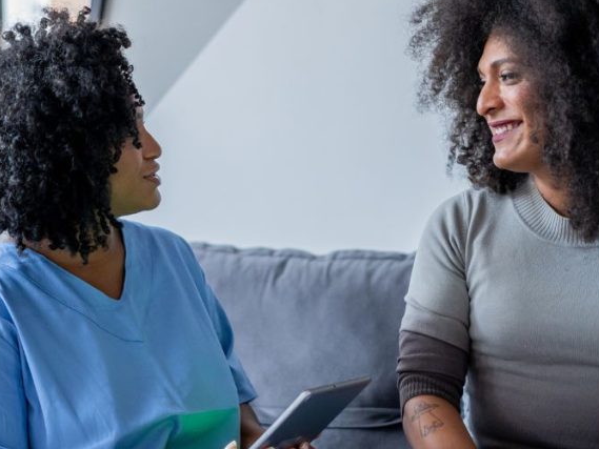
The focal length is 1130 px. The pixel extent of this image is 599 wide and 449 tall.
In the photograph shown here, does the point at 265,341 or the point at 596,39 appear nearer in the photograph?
the point at 596,39

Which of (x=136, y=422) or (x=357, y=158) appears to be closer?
(x=136, y=422)

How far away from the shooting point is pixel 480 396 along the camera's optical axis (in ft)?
5.31

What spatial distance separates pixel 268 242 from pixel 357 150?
0.27 m

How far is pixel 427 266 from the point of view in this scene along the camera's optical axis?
1630 mm

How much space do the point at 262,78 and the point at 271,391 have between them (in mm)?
721

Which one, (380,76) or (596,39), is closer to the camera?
(596,39)

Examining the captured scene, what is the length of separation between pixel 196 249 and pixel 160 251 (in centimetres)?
54

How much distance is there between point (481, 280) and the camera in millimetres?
1599

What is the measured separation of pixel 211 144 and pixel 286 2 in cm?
33

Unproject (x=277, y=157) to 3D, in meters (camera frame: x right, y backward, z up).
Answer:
(-0.05, -2.33, 0.14)

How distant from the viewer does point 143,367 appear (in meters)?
1.40

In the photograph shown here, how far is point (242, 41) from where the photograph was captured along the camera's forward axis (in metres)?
2.34

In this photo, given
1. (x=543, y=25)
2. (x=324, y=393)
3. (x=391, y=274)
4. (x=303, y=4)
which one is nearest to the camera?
(x=324, y=393)

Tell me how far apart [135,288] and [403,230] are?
0.89 metres

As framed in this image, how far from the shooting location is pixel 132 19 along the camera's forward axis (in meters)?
2.40

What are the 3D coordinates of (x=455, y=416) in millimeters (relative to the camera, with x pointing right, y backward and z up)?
(215, -1572, -267)

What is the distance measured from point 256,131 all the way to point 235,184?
12 centimetres

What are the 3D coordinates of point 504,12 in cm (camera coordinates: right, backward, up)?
(29, -162, 30)

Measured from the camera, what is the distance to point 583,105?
1.53 metres

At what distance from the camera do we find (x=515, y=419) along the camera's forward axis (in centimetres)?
158

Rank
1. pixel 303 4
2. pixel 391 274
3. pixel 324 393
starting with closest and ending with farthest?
1. pixel 324 393
2. pixel 391 274
3. pixel 303 4

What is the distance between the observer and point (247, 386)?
63.6 inches
